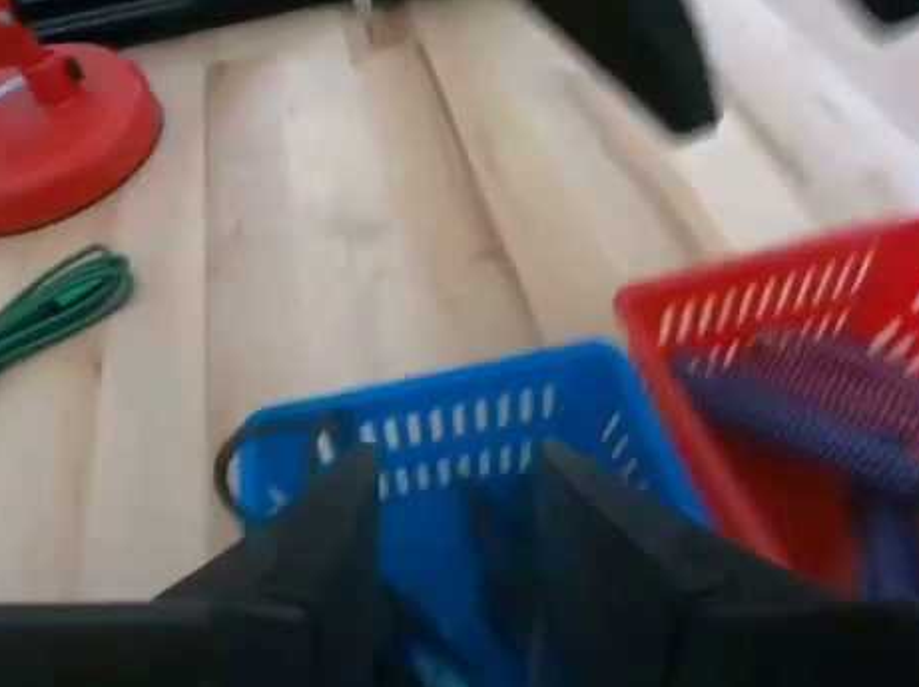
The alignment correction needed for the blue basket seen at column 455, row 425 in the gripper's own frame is 0.007 meters to the right and 0.034 meters down.
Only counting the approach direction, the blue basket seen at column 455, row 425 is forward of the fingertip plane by 0.084 meters.
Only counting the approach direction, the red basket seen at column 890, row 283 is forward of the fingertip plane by 0.115 meters.
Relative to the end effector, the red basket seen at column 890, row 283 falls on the right.
